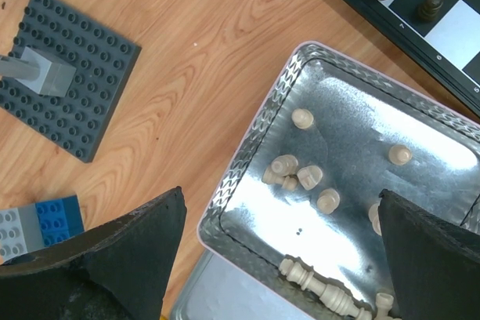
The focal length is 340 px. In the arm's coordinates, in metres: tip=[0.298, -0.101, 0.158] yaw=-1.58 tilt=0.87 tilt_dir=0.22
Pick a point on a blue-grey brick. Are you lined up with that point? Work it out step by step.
Blue-grey brick: pixel (36, 224)
Going straight down, the gripper lands at: (323, 170)
Gap right in the picture: about -0.284 m
Gap up in the picture: about -0.065 m
Picture right, in the arm's axes = (cos(yaw), sin(yaw)) = (cos(-1.58), sin(-1.58)) = (-0.009, -1.000)
Picture up, in the arm's axes = (-sin(yaw), cos(yaw)) = (1.000, -0.009)
Move = gap right * picture right + gap up * picture up = -0.284 * (-0.009, -1.000) + (-0.065) * (1.000, -0.009) = (-0.062, 0.285) m
Target = tip + move = (0.298, -0.101) + (-0.062, 0.285) = (0.236, 0.184) m
Distance to move = sqrt((-0.062)^2 + 0.285^2) = 0.292 m
Lined up (within 0.02 m)? 0.292 >= 0.02, so no
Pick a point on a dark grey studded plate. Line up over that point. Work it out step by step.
Dark grey studded plate: pixel (95, 94)
Going straight down, the gripper lands at: (323, 170)
Gap right in the picture: about -0.222 m
Gap up in the picture: about 0.065 m
Picture right, in the arm's axes = (cos(yaw), sin(yaw)) = (cos(-1.58), sin(-1.58)) = (-0.009, -1.000)
Picture up, in the arm's axes = (-sin(yaw), cos(yaw)) = (1.000, -0.009)
Move = gap right * picture right + gap up * picture up = -0.222 * (-0.009, -1.000) + 0.065 * (1.000, -0.009) = (0.067, 0.221) m
Target = tip + move = (0.298, -0.101) + (0.067, 0.221) = (0.365, 0.120) m
Distance to move = sqrt(0.067^2 + 0.221^2) = 0.231 m
Lined up before the move (within 0.02 m)? 0.231 >= 0.02, so no
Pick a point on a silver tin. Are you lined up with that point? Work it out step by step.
Silver tin: pixel (385, 121)
Going straight down, the gripper lands at: (323, 170)
Gap right in the picture: about 0.048 m
Gap up in the picture: about 0.039 m
Picture right, in the arm's axes = (cos(yaw), sin(yaw)) = (cos(-1.58), sin(-1.58)) = (-0.009, -1.000)
Picture up, in the arm's axes = (-sin(yaw), cos(yaw)) = (1.000, -0.009)
Move = gap right * picture right + gap up * picture up = 0.048 * (-0.009, -1.000) + 0.039 * (1.000, -0.009) = (0.039, -0.048) m
Target = tip + move = (0.298, -0.101) + (0.039, -0.048) = (0.337, -0.149) m
Distance to move = sqrt(0.039^2 + (-0.048)^2) = 0.062 m
Lined up (within 0.02 m)? 0.062 >= 0.02, so no
